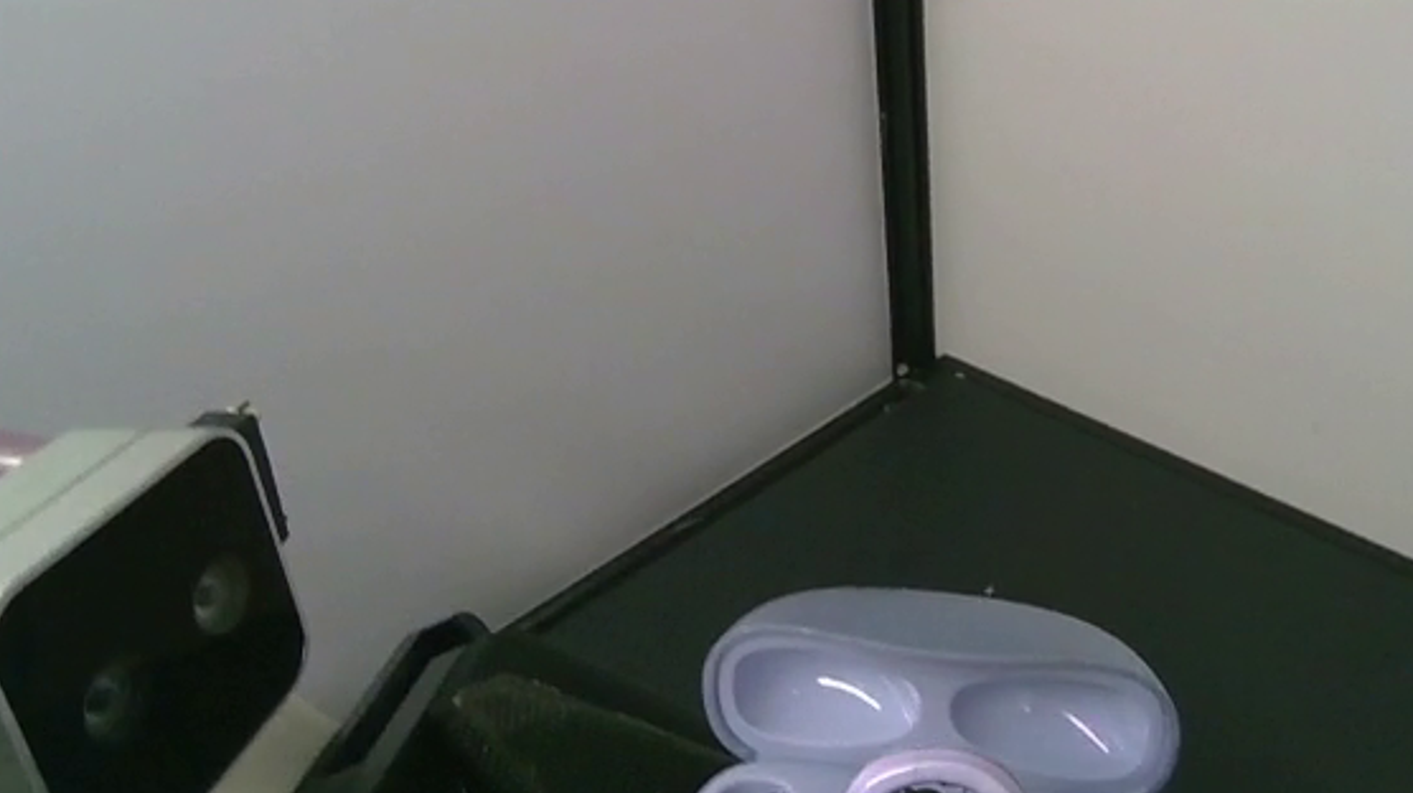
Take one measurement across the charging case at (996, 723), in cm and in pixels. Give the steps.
Real span ≈ 6.2 cm
Edge pixels: (712, 723), (1175, 723)
Span in the image = 1175 − 712 = 463 px
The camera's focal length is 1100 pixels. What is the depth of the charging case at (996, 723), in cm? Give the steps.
Depth = focal length × real span ÷ span in the image = 1100 × 6.2 ÷ 463 = 14.7 cm
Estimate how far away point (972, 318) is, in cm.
94.4
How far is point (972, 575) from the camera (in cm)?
72.6
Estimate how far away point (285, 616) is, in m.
0.15
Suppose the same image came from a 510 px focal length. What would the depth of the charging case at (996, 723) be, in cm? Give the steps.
Depth = focal length × real span ÷ span in the image = 510 × 6.2 ÷ 463 = 6.8 cm
